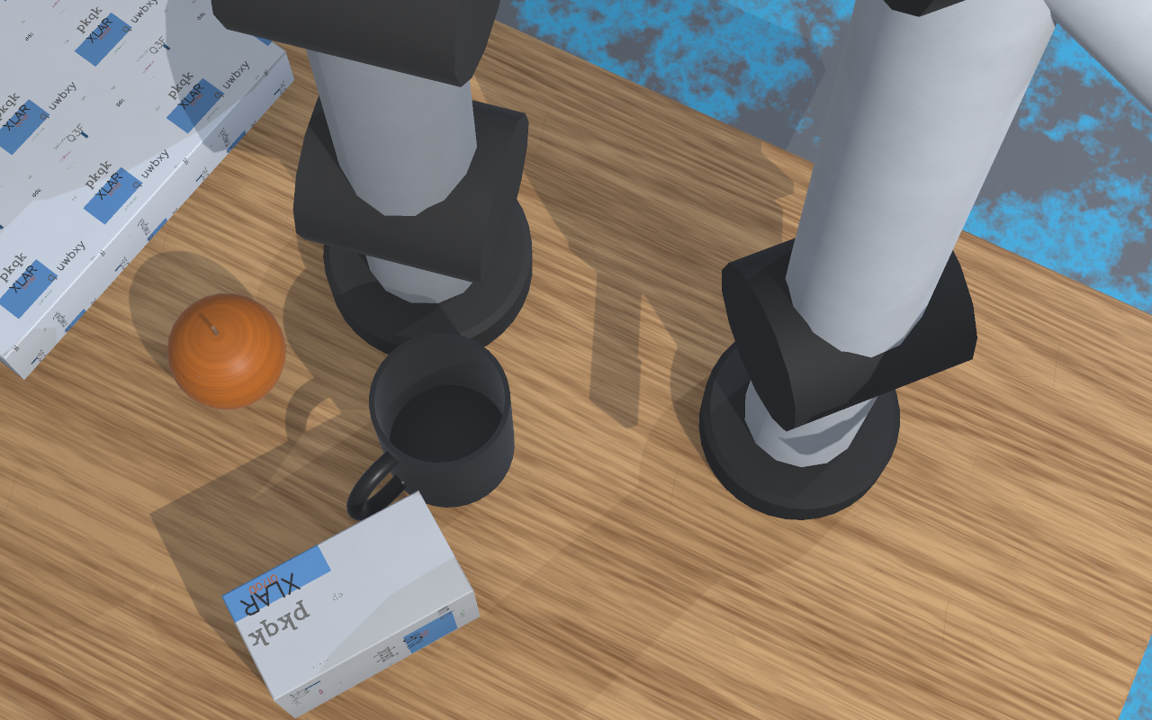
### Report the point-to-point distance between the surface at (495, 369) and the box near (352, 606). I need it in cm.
About 14.9 centimetres.

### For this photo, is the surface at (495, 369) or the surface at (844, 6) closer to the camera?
The surface at (495, 369).

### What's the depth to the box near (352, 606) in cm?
About 91.8 centimetres.

